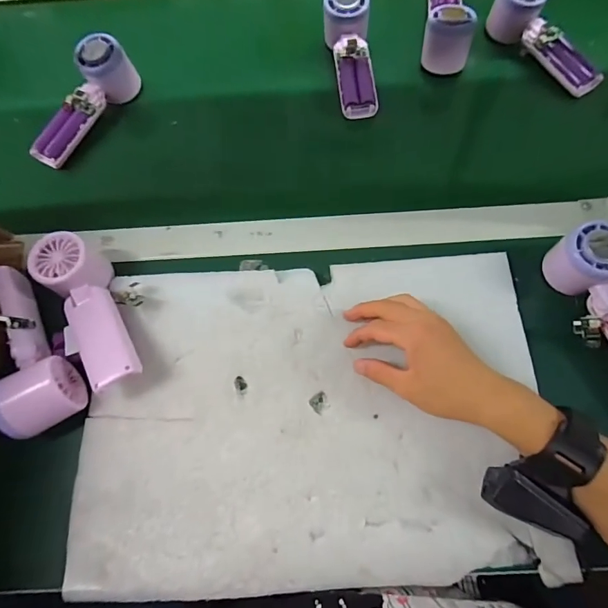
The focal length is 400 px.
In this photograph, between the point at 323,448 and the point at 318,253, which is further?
the point at 318,253

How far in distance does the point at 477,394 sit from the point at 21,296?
1.402 feet

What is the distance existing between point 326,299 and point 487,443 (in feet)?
0.63

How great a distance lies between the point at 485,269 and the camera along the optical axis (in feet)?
1.28

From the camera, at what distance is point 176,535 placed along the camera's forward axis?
13.05 inches

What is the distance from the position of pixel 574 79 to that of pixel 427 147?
0.595 ft

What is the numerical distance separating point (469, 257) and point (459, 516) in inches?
9.37

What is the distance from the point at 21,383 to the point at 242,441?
18.9 cm

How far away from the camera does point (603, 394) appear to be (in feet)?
1.11

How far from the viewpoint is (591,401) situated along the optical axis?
1.104ft

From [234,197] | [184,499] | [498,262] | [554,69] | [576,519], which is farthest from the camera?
[234,197]

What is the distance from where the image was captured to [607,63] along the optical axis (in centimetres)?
73.6

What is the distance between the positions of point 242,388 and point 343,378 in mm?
94

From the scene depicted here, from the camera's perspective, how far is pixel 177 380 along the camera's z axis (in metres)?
0.38

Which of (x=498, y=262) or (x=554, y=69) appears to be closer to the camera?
(x=498, y=262)

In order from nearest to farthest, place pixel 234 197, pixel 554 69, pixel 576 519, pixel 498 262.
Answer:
pixel 576 519, pixel 498 262, pixel 554 69, pixel 234 197

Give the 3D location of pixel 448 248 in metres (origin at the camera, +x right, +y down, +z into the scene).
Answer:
(0.149, -0.057, 0.407)

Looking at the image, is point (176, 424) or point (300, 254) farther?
point (300, 254)

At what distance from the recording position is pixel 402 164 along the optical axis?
586 millimetres

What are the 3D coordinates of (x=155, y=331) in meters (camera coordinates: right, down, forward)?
(-0.143, 0.027, 0.396)

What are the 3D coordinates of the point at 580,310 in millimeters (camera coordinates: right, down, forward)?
(264, 6, 370)

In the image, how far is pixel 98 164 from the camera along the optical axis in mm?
535

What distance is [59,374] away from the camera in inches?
14.29
